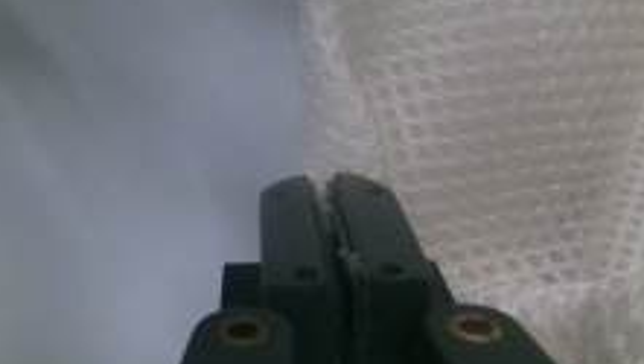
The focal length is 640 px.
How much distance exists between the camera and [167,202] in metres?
0.16

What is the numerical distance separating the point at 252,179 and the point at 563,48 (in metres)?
0.08

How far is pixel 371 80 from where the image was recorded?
0.12 meters

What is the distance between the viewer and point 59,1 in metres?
0.20

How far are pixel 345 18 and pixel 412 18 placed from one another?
0.01m

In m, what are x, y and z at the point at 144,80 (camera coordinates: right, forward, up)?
(-0.053, 0.183, 0.030)

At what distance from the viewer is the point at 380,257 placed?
81 millimetres

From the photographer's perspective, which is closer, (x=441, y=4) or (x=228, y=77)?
(x=441, y=4)

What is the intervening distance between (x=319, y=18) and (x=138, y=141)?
0.239ft

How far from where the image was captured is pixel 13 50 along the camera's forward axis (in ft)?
0.62

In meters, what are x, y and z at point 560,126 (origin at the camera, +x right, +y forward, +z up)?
(0.046, 0.128, 0.011)

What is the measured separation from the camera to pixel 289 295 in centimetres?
7.6

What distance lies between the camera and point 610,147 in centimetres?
13.7

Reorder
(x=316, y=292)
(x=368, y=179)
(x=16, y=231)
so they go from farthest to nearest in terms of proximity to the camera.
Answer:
(x=16, y=231), (x=368, y=179), (x=316, y=292)

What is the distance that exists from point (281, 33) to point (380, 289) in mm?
135

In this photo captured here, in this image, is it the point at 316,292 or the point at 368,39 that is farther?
the point at 368,39

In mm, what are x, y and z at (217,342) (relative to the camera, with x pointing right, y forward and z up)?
(-11, 68, -17)

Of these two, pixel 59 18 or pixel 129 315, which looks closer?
pixel 129 315

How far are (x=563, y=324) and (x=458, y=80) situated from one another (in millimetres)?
49

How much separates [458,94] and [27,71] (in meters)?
0.13

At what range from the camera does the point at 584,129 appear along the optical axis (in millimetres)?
131

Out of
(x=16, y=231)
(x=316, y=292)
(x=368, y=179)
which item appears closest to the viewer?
(x=316, y=292)

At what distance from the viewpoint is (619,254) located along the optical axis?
136 mm
